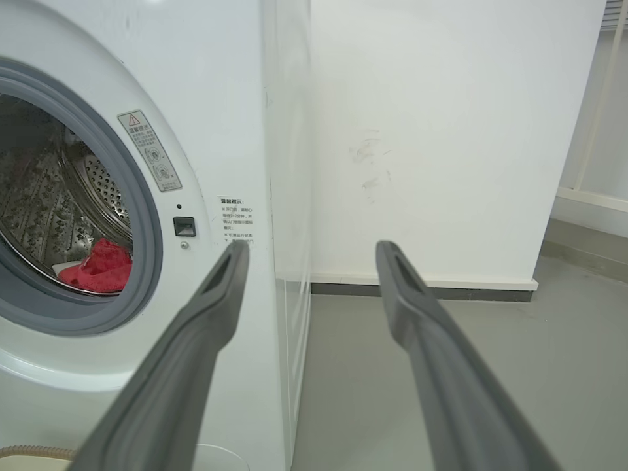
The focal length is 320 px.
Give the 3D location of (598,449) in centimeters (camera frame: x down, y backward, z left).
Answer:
(40.3, -58.4, -53.5)

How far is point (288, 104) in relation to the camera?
0.390 meters

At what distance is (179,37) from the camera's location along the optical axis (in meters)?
0.254

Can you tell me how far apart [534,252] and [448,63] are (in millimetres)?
596

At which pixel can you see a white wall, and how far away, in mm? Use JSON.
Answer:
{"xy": [447, 131], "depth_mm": 852}

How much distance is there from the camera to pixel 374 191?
0.936m

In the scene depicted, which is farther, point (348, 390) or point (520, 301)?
point (520, 301)

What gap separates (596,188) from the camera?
127.0cm

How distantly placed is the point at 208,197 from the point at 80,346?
12.64 inches

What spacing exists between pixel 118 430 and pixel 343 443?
0.670 metres

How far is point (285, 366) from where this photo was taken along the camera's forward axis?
442 mm

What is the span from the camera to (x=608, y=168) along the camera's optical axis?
122.2 centimetres

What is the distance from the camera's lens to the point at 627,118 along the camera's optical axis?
1.138 metres

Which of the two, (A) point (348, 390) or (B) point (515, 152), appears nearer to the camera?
(A) point (348, 390)

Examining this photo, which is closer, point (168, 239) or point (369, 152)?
point (168, 239)

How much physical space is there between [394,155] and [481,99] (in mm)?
252

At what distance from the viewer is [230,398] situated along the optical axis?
1.385ft

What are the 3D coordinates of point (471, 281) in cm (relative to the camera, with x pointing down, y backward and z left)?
(14.1, -99.8, -48.6)
